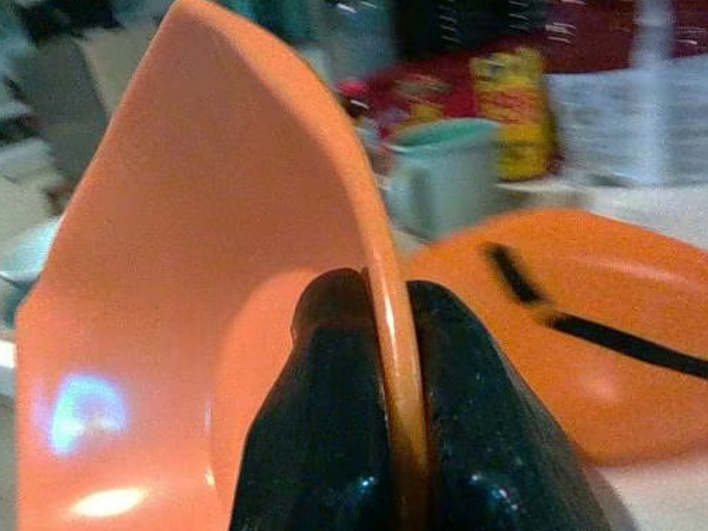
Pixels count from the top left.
- Quick one: depth of pixel (417, 342)? Answer in a sentence.
- It's roughly 7.2 centimetres from the lens.
- So how far away from us is pixel (219, 415) in this picture? Tell me briefly.
- Roughly 19.7 centimetres.
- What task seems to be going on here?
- The gripper seems to be picking up or moving an orange dish by its rim.
- Checking: how far is pixel (683, 160) from my camera right now? Tell me briefly.
- Depth: 43.8 centimetres.
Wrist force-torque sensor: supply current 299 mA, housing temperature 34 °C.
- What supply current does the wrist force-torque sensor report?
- The wrist force-torque sensor reports a supply current of 299 mA.
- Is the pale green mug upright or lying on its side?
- The pale green mug is standing upright.
- How much distance separates the camera from the orange plate at (621, 329)? Answer in a sentence.
- It's 29.6 centimetres away.
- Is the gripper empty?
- No, it isn't.
